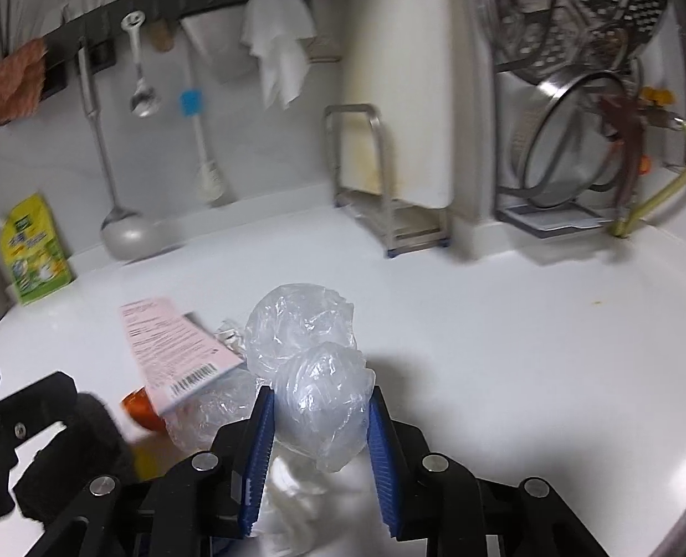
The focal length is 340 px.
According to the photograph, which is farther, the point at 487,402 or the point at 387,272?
the point at 387,272

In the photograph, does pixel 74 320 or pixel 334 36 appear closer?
pixel 74 320

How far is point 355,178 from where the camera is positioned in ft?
1.50

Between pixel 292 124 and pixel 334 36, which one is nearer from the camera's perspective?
pixel 334 36

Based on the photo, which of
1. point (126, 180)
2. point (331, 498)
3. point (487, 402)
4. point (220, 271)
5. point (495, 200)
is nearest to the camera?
point (331, 498)

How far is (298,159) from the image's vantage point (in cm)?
52.9

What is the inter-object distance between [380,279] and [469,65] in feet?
0.80

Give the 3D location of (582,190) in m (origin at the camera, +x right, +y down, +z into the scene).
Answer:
(0.307, -0.122, 0.348)

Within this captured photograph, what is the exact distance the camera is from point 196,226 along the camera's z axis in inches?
20.42

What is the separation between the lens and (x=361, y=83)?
1.248 ft

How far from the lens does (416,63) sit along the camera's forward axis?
260 millimetres

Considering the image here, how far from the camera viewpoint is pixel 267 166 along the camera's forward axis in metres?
0.52

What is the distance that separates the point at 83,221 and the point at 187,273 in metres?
0.26

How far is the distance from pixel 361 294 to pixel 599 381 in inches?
8.92

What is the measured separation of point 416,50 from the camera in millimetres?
256

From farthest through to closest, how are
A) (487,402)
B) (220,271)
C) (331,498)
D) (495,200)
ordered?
(220,271) → (495,200) → (487,402) → (331,498)

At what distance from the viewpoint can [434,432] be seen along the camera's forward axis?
7.28 inches

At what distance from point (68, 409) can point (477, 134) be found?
388 mm

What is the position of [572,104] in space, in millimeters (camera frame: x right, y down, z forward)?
(201, -159, 220)

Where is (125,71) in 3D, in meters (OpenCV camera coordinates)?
(-0.315, -0.330, 0.368)

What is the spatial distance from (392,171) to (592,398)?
275mm

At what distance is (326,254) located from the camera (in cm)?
41.0

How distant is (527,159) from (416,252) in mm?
170
